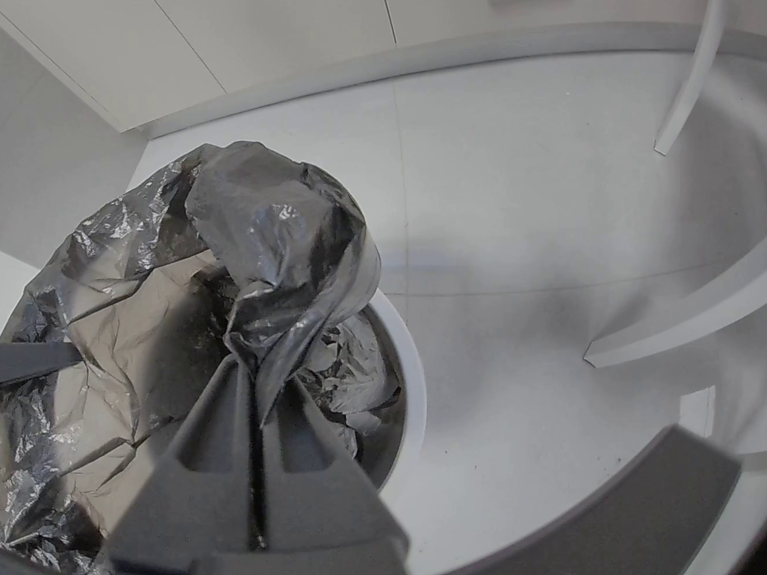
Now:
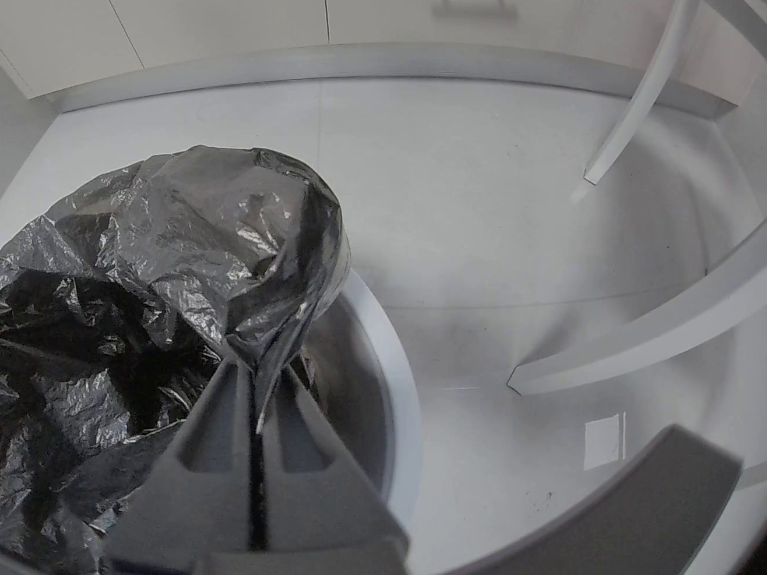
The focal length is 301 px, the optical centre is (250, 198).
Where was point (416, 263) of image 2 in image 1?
[499, 251]
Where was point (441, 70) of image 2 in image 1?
[507, 52]
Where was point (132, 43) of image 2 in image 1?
[213, 73]
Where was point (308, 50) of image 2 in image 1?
[377, 54]
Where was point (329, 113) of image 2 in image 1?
[405, 113]
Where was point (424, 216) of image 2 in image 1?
[504, 206]
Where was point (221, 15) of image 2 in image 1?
[293, 37]
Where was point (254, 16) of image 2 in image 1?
[323, 33]
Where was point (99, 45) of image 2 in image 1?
[182, 78]
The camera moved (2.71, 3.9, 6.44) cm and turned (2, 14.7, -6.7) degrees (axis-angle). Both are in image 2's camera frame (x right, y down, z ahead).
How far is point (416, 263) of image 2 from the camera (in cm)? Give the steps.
In image 1: (499, 251)
Lens distortion: too large to triangulate
Depth by eye ≈ 34.6 cm
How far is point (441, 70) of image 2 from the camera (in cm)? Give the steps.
In image 1: (507, 52)
Lens distortion: too large to triangulate
Depth by eye ≈ 52.1 cm
